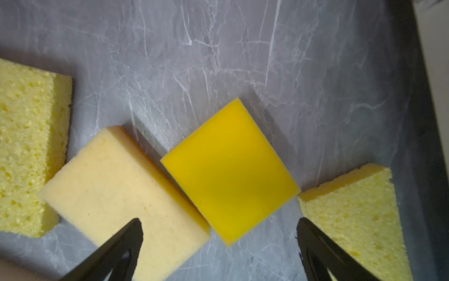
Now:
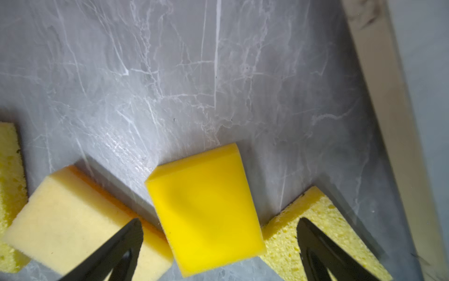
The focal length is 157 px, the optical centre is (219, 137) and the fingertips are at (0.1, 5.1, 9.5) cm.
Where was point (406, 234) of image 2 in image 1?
[428, 231]
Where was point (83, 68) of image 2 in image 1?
[150, 33]
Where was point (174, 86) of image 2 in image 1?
[231, 60]
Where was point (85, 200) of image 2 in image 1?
[135, 158]
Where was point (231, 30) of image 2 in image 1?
[288, 17]
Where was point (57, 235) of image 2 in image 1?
[99, 194]
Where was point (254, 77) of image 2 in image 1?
[303, 62]
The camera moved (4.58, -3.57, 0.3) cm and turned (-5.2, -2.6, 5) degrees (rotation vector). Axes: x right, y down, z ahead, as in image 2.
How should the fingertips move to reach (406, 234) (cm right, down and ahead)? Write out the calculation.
Same point in image 1: (428, 231)
Lens distortion: small
Without the rotation = (428, 231) rotated by (5.2, 2.6, -5) degrees = (446, 199)
Parallax in x = 446 − 406 = 40 px
Pixels from centre = 446 − 219 = 227 px
Depth = (focal length × move right − pixels from centre × move ahead) / parallax = (157 × 4.58 − 227 × 0.3) / 40 = (719.06 − 68.1) / 40 = 650.96 / 40 = 16.3 cm
Right of the camera ≈ 19.4 cm
Down from the camera ≈ 9.4 cm
From the fingertips = (right, down, depth) − fingertips = (19.4, 9.4, 16.3) − (0.1, 5.1, 9.5) = (19.3, 4.3, 6.8) cm
Between the fingers? no
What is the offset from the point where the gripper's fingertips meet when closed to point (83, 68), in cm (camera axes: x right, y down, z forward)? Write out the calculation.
Same point in image 1: (150, 33)
Lens distortion: small
Without the rotation = (150, 33) rotated by (5.2, 2.6, -5) degrees = (144, 20)
Parallax in x = 144 − 83 = 61 px
Pixels from centre = 144 − 219 = -75 px
Depth = (focal length × move right − pixels from centre × move ahead) / parallax = (157 × 4.58 − (-75) × 0.3) / 61 = (719.06 − (-22.5)) / 61 = 741.56 / 61 = 12.2 cm
Right of the camera ≈ -10.6 cm
Down from the camera ≈ -5.0 cm
From the fingertips = (right, down, depth) − fingertips = (-10.6, -5.0, 12.2) − (0.1, 5.1, 9.5) = (-10.7, -10.1, 2.7) cm
Between the fingers? no
